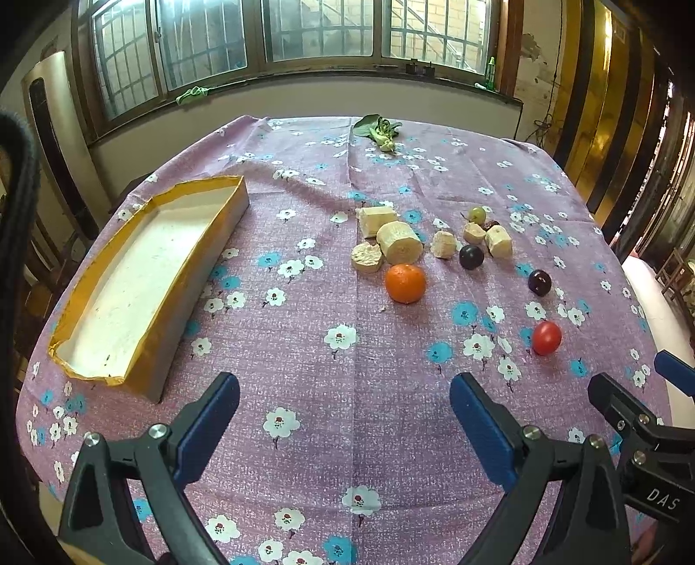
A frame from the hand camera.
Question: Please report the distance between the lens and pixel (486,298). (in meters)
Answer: 0.237 meters.

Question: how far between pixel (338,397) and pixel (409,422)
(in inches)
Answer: 2.2 inches.

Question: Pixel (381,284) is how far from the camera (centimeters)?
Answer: 24.9 centimeters.

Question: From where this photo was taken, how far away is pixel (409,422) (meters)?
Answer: 0.172 meters.

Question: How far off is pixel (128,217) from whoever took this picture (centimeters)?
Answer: 31.5 centimeters.

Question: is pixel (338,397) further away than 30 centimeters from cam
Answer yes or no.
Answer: No.

